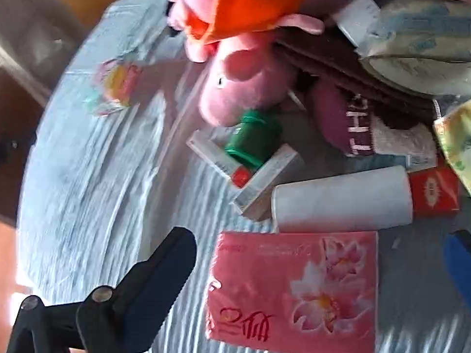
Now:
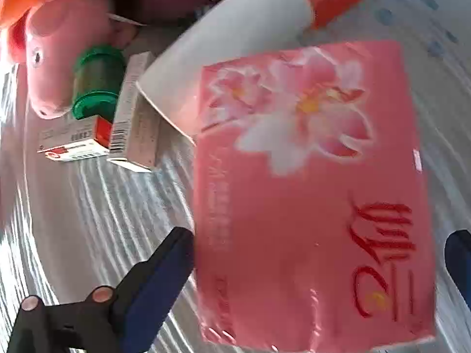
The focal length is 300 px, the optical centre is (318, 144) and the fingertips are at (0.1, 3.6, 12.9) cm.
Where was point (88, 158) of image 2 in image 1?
[221, 173]
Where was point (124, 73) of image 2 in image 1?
[273, 153]
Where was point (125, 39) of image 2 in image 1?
[291, 108]
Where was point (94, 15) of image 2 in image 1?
[276, 83]
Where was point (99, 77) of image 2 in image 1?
[256, 143]
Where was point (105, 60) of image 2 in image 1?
[266, 131]
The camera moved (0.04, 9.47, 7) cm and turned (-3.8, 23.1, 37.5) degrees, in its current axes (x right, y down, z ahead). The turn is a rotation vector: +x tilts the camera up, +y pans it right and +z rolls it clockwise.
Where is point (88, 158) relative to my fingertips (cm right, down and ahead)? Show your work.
In image 1: (221, 173)
Lens distortion: large, but it mostly cancels out here
Corrected for the turn = (221, 173) rotated by (3.8, -23.1, -37.5) degrees = (114, 266)
Parallax in y = 266 - 158 = 108 px
Pixels from centre = 266 - 144 = 122 px
Depth = (focal length * move down - pixels from centre * move ahead) / parallax = (300 * 9.47 - 122 * 7) / 108 = (2841 - 854) / 108 = 1987 / 108 = 18.4 cm
Right of the camera ~ -18.0 cm
Down from the camera ~ 1.1 cm
Offset = (right, down, depth) - fingertips = (-18.0, 1.1, 18.4) - (0.1, 3.6, 12.9) = (-18.1, -2.5, 5.5) cm
Between the fingers? no
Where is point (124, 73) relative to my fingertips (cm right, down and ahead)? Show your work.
In image 1: (273, 153)
Lens distortion: too large to triangulate
Estimated depth ~ 16.3 cm
Right of the camera ~ -12.8 cm
Down from the camera ~ -4.7 cm
Offset = (right, down, depth) - fingertips = (-12.8, -4.7, 16.3) - (0.1, 3.6, 12.9) = (-12.9, -8.3, 3.4) cm
Between the fingers? no
